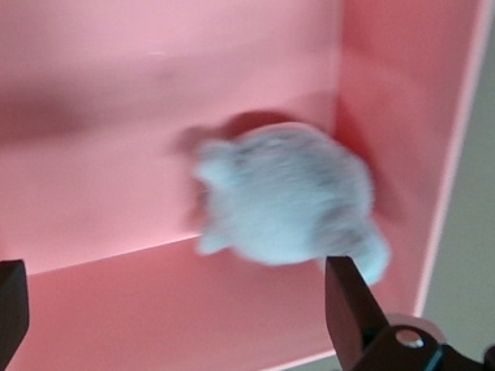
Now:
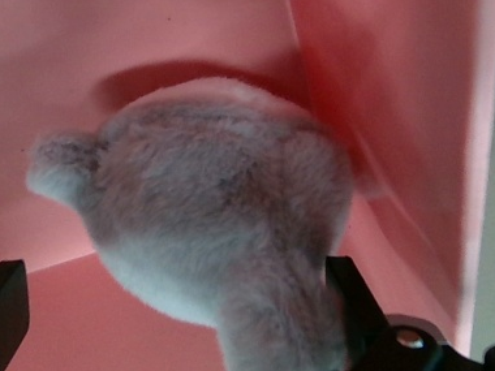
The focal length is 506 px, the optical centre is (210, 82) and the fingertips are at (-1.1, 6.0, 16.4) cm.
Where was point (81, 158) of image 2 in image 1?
[232, 156]
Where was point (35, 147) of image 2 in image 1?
[200, 148]
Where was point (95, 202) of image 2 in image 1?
[241, 182]
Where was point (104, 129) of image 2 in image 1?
[249, 139]
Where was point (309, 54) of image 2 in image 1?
[346, 115]
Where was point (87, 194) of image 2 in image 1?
[235, 178]
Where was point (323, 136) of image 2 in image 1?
[361, 156]
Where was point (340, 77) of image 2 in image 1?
[366, 128]
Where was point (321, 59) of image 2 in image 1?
[353, 118]
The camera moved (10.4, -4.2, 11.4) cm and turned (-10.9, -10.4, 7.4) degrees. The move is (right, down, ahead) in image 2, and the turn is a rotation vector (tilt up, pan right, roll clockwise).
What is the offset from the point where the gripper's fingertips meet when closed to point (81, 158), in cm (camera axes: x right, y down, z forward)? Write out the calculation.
Same point in image 1: (232, 156)
Lens distortion: small
With the camera's turn undone = (232, 156) rotated by (10.9, 10.4, -7.4) degrees = (329, 50)
Shift in x = 329 - 81 = 248 px
Pixels from centre = 329 - 210 = 119 px
Depth = (focal length × move right - pixels from centre × move ahead) / shift = (506 × 10.4 - 119 × 11.4) / 248 = (5262.4 - 1356.6) / 248 = 3905.8 / 248 = 15.7 cm
Right of the camera = (x - centre x) × depth / focal length = (81 - 210) × 15.7 / 506 = -4.0 cm
Down from the camera = (y - centre y) × depth / focal length = (158 - 82) × 15.7 / 506 = 2.4 cm
Offset = (right, down, depth) - fingertips = (-4.0, 2.4, 15.7) - (-1.1, 6.0, 16.4) = (-2.9, -3.6, -0.7) cm
If I closed now, would that point be between the fingertips? no
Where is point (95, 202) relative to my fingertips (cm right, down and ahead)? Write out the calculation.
Same point in image 1: (241, 182)
Lens distortion: small
With the camera's turn undone = (241, 182) rotated by (10.9, 10.4, -7.4) degrees = (341, 75)
Shift in x = 341 - 95 = 246 px
Pixels from centre = 341 - 210 = 131 px
Depth = (focal length × move right - pixels from centre × move ahead) / shift = (506 × 10.4 - 131 × 11.4) / 246 = (5262.4 - 1493.4) / 246 = 3769 / 246 = 15.3 cm
Right of the camera = (x - centre x) × depth / focal length = (95 - 210) × 15.3 / 506 = -3.5 cm
Down from the camera = (y - centre y) × depth / focal length = (202 - 82) × 15.3 / 506 = 3.6 cm
Offset = (right, down, depth) - fingertips = (-3.5, 3.6, 15.3) - (-1.1, 6.0, 16.4) = (-2.4, -2.4, -1.1) cm
If I closed now, would that point be between the fingertips? no
